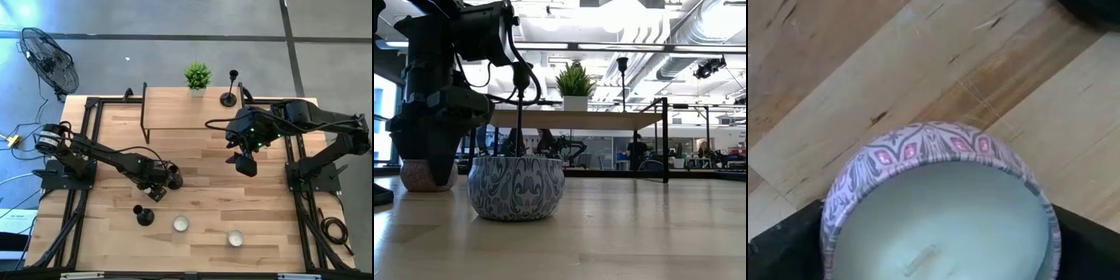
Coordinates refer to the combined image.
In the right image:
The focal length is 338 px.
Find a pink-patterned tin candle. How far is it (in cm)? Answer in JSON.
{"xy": [938, 243], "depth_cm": 8.5}
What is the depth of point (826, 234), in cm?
8.0
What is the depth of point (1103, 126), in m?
0.109
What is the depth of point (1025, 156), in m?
0.111
